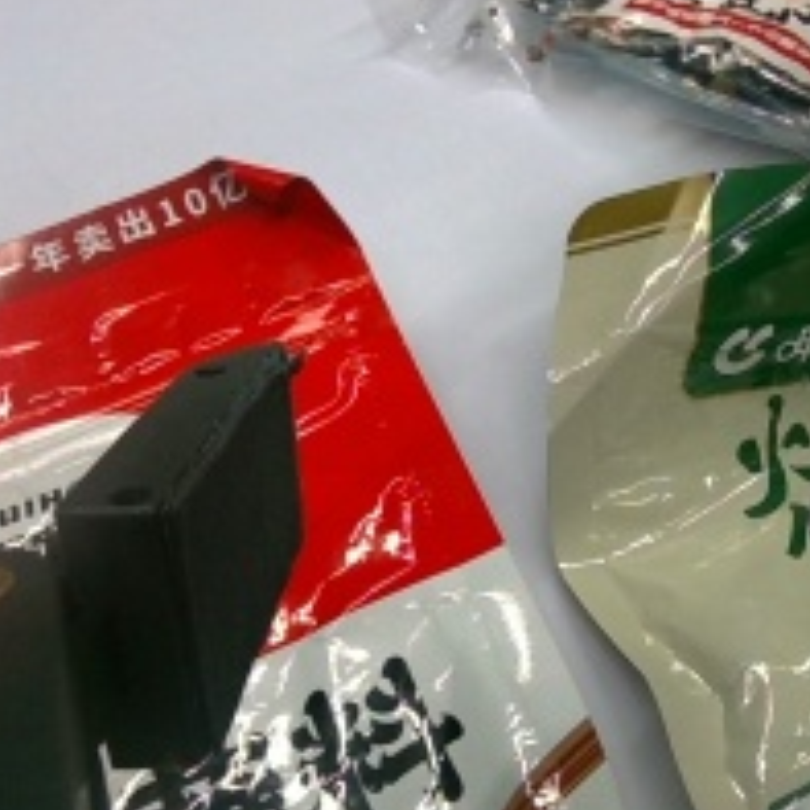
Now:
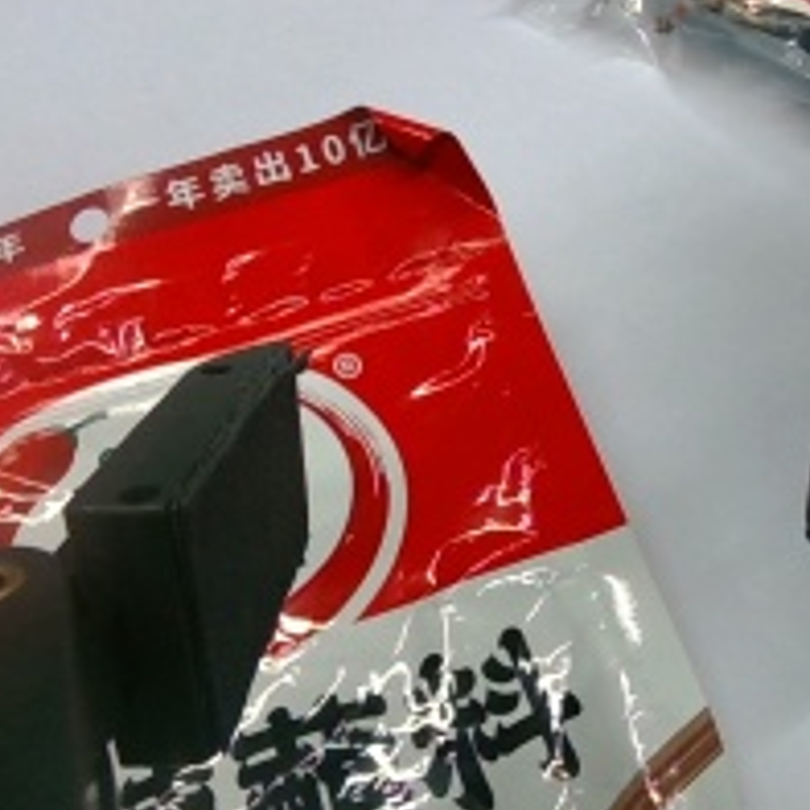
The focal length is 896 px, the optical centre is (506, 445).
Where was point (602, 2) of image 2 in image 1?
[473, 36]
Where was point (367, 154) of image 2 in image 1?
[229, 204]
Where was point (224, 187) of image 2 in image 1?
[87, 248]
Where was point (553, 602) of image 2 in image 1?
[434, 627]
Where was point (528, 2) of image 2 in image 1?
[405, 41]
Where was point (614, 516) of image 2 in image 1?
[491, 536]
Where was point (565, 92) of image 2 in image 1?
[442, 126]
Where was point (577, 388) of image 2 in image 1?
[460, 414]
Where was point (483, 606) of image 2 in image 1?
[366, 638]
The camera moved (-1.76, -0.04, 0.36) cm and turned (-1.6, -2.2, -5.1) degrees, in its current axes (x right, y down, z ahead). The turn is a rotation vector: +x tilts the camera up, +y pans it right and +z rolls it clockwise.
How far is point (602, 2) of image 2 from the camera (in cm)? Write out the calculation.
Same point in image 1: (473, 36)
Lens distortion: small
Corrected for the turn = (473, 36) rotated by (1.6, 2.2, 5.1) degrees = (545, 6)
Disparity in x = 545 - 602 = -57 px
Pixels from centre = 545 - 506 = 39 px
Depth = (focal length × move right - pixels from centre × move ahead) / disparity = (896 × (-1.76) - 39 × 0.36) / (-57) = (-1576.96 - 14.04) / (-57) = -1591 / (-57) = 27.9 cm
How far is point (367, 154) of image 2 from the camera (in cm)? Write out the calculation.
Same point in image 1: (229, 204)
Lens distortion: small
Corrected for the turn = (229, 204) rotated by (1.6, 2.2, 5.1) degrees = (288, 158)
Disparity in x = 288 - 367 = -79 px
Pixels from centre = 288 - 506 = -218 px
Depth = (focal length × move right - pixels from centre × move ahead) / disparity = (896 × (-1.76) - (-218) × 0.36) / (-79) = (-1576.96 - (-78.48)) / (-79) = -1498.48 / (-79) = 19.0 cm
